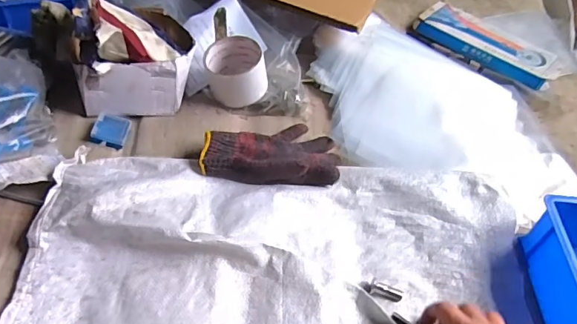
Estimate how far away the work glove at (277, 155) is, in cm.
60.2
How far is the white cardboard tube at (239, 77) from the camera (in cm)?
67.4
